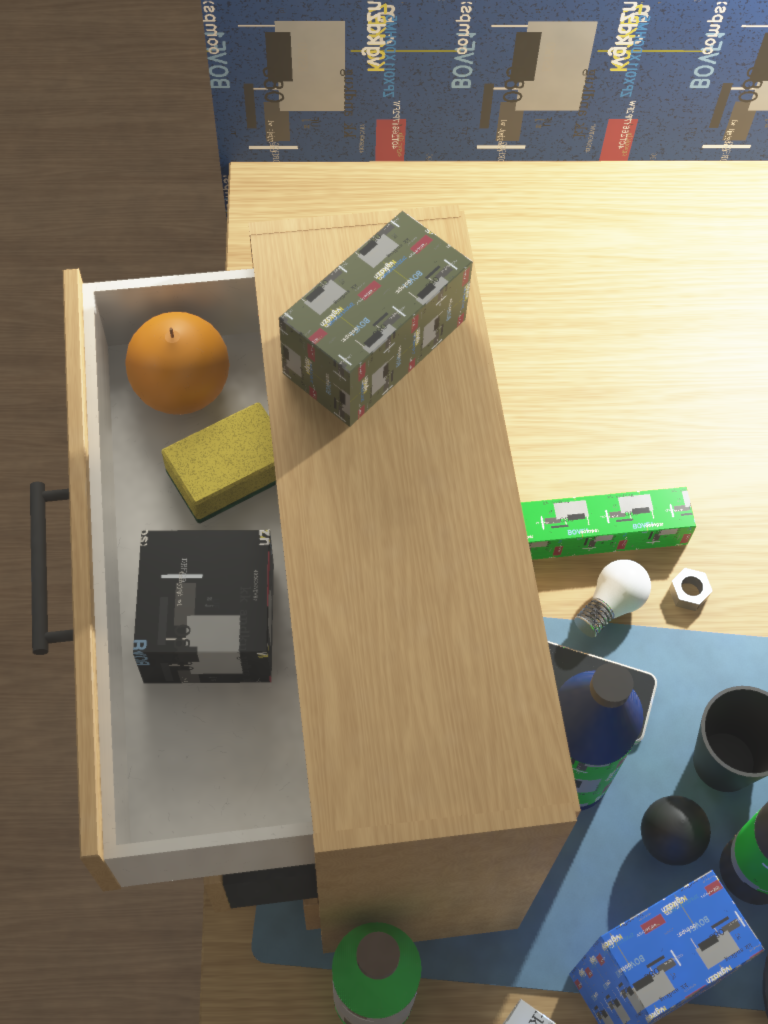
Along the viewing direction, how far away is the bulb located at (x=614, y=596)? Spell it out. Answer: Four feet
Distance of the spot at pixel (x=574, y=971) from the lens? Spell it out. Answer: Four feet
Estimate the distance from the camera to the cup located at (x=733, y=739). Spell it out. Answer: Four feet
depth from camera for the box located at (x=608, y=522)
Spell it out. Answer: Four feet
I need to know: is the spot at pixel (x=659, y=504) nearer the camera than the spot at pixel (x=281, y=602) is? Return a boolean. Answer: False
